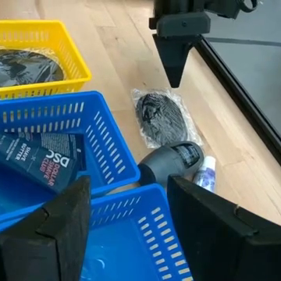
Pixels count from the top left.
Query: Moving forward 30 centimeters along where it's aimed, does the hand stay short of the dark bottle @ (25, 157)?
[1] No [2] Yes
Result: [1] No
Query: Estimate the camera's range to the blue basket @ (126, 242).
[1] 11.4 centimeters [2] 17.1 centimeters [3] 25.7 centimeters [4] 7.6 centimeters
Result: [3] 25.7 centimeters
Query: From the wrist camera view, is the dark bottle @ (25, 157) on the gripper's left side?
[1] No [2] Yes
Result: [2] Yes
Query: To get the blue basket @ (126, 242) straight ahead of the gripper, up or down in its camera view?
[1] up [2] down
Result: [2] down
